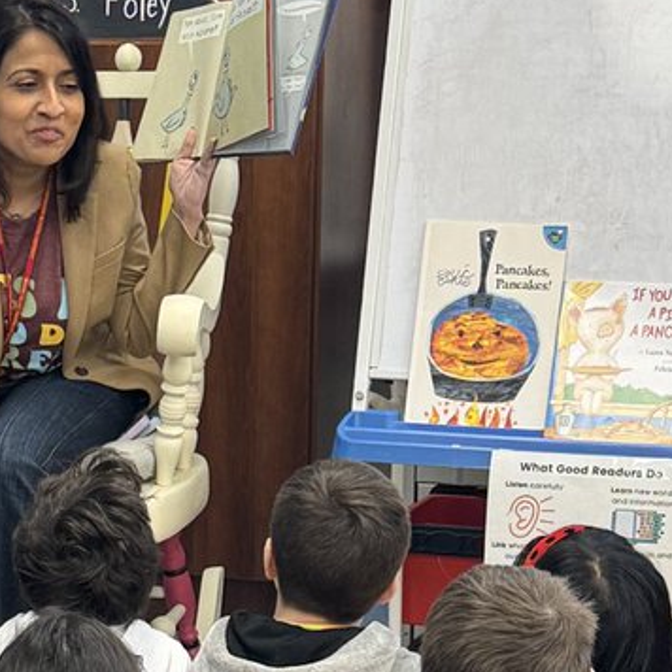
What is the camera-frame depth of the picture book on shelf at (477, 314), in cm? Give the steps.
Opposite edges: (486, 223), (486, 430)
Actual size parallel to the image plane: about 31.4 cm
Size in the image = 430 - 223 = 207 px
Focal length: about 2350 px
Distance from the camera = focal length * actual size / size in the image = 2350 * 31.4 / 207 = 356.5 cm
